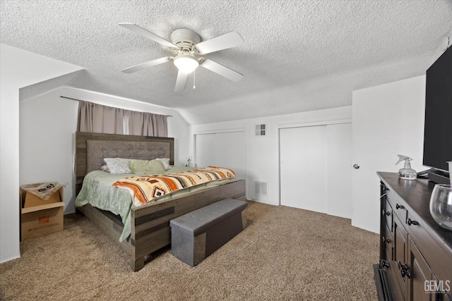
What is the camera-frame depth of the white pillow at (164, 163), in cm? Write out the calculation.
Opposite edges: (154, 159), (170, 159)
Physical size parallel to the image plane ≈ 35.9 cm
Size in the image = 170 − 154 = 16 px
Focal length ≈ 180 px
Depth = focal length × physical size ÷ size in the image = 180 × 35.9 ÷ 16 = 403.9 cm
